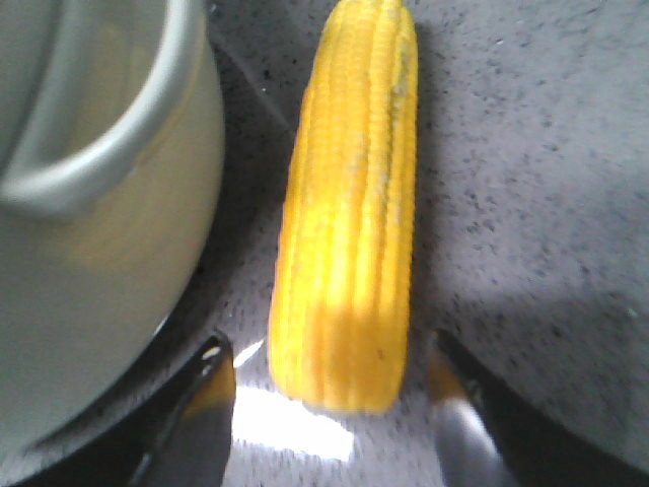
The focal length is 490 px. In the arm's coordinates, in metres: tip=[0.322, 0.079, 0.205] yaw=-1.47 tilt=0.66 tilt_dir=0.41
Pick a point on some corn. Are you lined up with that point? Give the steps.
Corn: at (341, 293)
Where the gripper would land, going straight down: (359, 366)
Gap right in the picture ~ -0.005 m
Gap up in the picture ~ 0.024 m
Picture right, in the arm's axes = (cos(yaw), sin(yaw)) = (cos(-1.47), sin(-1.47)) = (0.101, -0.995)
Picture up, in the arm's axes = (-sin(yaw), cos(yaw)) = (0.995, 0.101)
Move = gap right * picture right + gap up * picture up = -0.005 * (0.101, -0.995) + 0.024 * (0.995, 0.101) = (0.023, 0.007) m
Goal = tip + move = (0.322, 0.079) + (0.023, 0.007) = (0.345, 0.086) m
Distance to move = sqrt(0.023**2 + 0.007**2) = 0.024 m
Lined up (within 0.02 m)? 0.024 >= 0.02, so no
